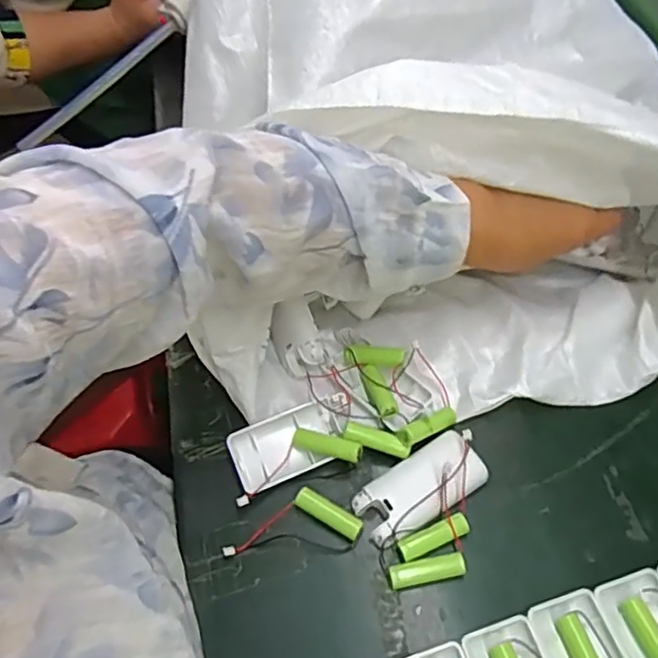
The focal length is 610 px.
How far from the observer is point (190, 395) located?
49.1 centimetres

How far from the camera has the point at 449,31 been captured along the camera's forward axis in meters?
0.509

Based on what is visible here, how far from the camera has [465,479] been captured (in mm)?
431

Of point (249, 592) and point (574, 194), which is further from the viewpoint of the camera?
point (574, 194)

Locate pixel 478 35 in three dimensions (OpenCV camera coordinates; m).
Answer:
(0.126, -0.248, 0.518)

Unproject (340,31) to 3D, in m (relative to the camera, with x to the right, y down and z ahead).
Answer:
(0.009, -0.232, 0.477)

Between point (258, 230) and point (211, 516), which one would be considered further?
point (211, 516)

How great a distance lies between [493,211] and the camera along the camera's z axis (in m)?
0.445

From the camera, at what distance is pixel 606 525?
0.425 metres

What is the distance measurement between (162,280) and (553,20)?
435mm

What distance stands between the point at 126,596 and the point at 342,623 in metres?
0.180

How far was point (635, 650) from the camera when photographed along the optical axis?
1.225ft

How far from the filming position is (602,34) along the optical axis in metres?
0.523

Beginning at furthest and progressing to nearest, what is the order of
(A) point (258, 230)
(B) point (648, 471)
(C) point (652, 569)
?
(B) point (648, 471), (C) point (652, 569), (A) point (258, 230)

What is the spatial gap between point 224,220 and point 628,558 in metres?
0.342

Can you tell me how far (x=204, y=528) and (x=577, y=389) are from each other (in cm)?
29.4

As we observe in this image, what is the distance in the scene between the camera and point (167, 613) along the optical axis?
0.270 meters

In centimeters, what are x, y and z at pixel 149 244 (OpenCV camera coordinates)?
(-8.3, -3.9, 28.3)

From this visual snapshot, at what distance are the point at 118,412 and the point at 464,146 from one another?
550 millimetres

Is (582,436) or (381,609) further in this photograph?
(582,436)

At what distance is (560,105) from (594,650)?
1.113ft

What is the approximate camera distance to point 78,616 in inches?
9.91

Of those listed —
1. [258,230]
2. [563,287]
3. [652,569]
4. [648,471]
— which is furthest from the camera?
[563,287]
